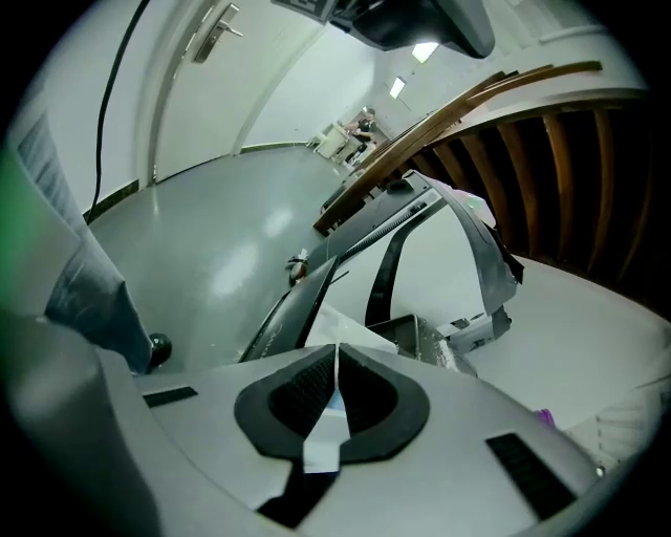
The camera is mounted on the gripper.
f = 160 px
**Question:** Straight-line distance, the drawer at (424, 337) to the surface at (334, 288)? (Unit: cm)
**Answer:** 48 centimeters

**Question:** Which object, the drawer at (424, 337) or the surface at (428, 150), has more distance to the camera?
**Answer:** the surface at (428, 150)

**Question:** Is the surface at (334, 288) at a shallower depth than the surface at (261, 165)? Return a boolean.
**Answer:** true

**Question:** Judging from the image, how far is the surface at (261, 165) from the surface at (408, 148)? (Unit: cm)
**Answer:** 163 centimeters

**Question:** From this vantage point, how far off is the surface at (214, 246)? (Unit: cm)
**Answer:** 86 centimeters

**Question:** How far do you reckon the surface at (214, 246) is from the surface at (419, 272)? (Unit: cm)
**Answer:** 113 centimeters

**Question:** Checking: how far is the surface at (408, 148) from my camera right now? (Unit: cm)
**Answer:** 104 centimeters

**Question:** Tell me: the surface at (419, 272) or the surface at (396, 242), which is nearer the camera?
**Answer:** the surface at (419, 272)

